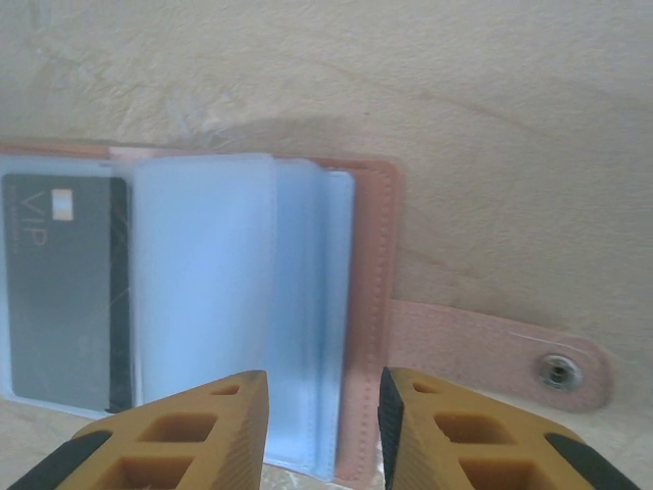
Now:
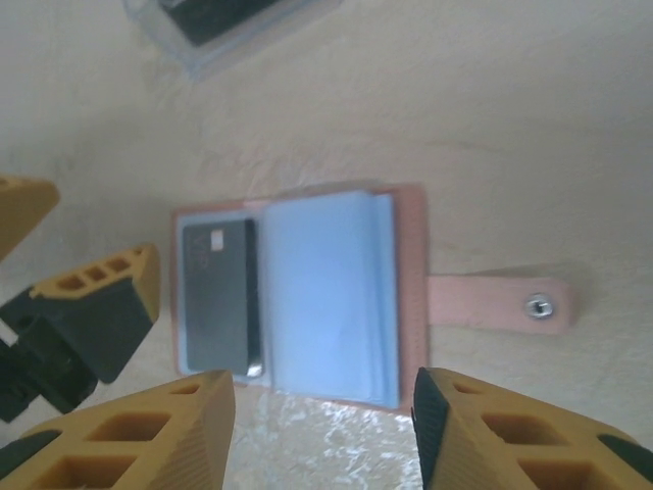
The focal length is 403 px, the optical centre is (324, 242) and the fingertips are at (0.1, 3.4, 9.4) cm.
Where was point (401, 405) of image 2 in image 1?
[336, 474]
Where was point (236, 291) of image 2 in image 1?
[93, 286]
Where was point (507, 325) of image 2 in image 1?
[503, 386]
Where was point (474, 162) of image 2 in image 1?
[485, 140]
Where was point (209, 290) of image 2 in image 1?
[49, 280]
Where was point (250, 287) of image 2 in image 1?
[116, 282]
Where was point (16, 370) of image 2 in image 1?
out of view
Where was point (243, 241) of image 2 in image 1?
[107, 211]
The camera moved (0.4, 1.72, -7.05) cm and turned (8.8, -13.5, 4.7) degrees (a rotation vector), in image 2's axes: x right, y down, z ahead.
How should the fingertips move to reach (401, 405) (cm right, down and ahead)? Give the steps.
Match in image 1: (336, 474)
Lens distortion: small
Without the rotation = (336, 474) rotated by (-8.8, 13.5, -4.7) degrees = (466, 572)
Parallax in y = 572 - 405 = 167 px
Pixels from centre = 572 - 242 = 330 px
Depth = (focal length * move down - pixels from centre * move ahead) / parallax = (403 * 1.72 - 330 * (-7.05)) / 167 = (693.16 - (-2326.5)) / 167 = 3019.66 / 167 = 18.1 cm
Right of the camera = (x - centre x) * depth / focal length = (401 - 324) * 18.1 / 403 = 3.5 cm
Down from the camera = (y - centre y) * depth / focal length = (405 - 242) * 18.1 / 403 = 7.3 cm
Offset = (right, down, depth) - fingertips = (3.5, 7.3, 18.1) - (0.1, 3.4, 9.4) = (3.4, 3.9, 8.7) cm
If I closed now, would that point be between the fingertips? no
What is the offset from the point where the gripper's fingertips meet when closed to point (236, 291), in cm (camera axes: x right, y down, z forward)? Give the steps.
Match in image 1: (93, 286)
Lens distortion: small
Without the rotation = (93, 286) rotated by (-8.8, 13.5, -4.7) degrees = (207, 357)
Parallax in y = 357 - 291 = 66 px
Pixels from centre = 357 - 242 = 115 px
Depth = (focal length * move down - pixels from centre * move ahead) / parallax = (403 * 1.72 - 115 * (-7.05)) / 66 = (693.16 - (-810.75)) / 66 = 1503.91 / 66 = 22.8 cm
Right of the camera = (x - centre x) * depth / focal length = (236 - 324) * 22.8 / 403 = -5.0 cm
Down from the camera = (y - centre y) * depth / focal length = (291 - 242) * 22.8 / 403 = 2.8 cm
Offset = (right, down, depth) - fingertips = (-5.0, 2.8, 22.8) - (0.1, 3.4, 9.4) = (-5.1, -0.6, 13.4) cm
If I closed now, would that point be between the fingertips? no
